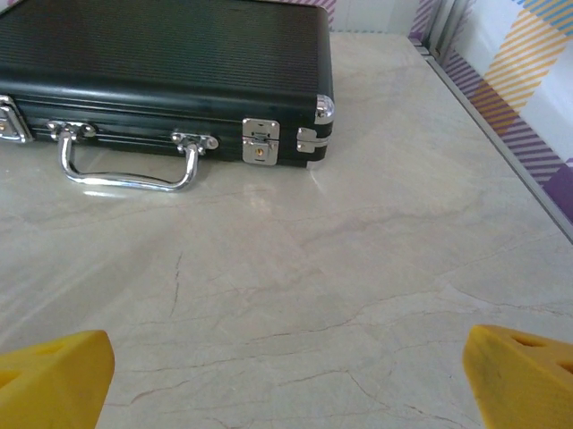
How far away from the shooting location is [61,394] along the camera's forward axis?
7.4 centimetres

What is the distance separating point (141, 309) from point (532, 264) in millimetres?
270

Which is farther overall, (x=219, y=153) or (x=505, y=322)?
(x=219, y=153)

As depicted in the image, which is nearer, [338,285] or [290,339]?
[290,339]

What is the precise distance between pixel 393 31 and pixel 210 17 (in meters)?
0.338

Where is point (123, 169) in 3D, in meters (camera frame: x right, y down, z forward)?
(-0.128, -0.037, 0.281)

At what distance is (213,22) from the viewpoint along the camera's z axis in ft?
1.062

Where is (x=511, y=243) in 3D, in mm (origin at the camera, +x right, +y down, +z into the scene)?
(174, 21, 265)

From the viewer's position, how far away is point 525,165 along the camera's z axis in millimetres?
411

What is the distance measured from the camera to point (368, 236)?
0.258m

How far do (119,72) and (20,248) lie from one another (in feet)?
0.453

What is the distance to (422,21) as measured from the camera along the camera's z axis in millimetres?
538

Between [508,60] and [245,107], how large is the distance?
37.9cm

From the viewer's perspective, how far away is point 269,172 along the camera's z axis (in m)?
0.293

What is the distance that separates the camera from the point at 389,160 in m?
0.318

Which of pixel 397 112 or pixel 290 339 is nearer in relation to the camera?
pixel 290 339

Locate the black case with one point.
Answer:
(171, 63)

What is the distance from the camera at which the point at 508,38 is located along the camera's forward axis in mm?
435
